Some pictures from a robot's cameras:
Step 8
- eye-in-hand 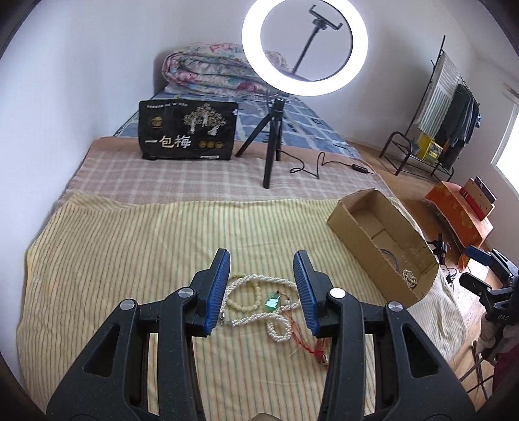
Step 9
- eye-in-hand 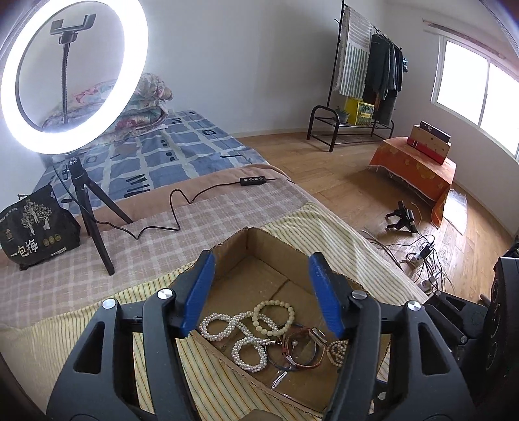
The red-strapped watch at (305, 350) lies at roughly 20.5 cm from the camera.
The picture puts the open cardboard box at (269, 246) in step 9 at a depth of 29.5 cm.
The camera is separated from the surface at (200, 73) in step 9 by 121.3 cm.
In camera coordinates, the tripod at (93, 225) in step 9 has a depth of 24.5 cm.
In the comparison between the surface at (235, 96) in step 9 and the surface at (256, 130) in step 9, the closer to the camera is the surface at (235, 96) in step 9.
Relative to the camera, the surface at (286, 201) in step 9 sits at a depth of 46.9 cm.
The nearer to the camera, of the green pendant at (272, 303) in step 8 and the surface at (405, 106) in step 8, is the green pendant at (272, 303) in step 8.
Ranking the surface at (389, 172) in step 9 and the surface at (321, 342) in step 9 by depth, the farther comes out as the surface at (389, 172) in step 9.
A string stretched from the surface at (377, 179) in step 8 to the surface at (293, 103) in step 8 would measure 88.3 cm.
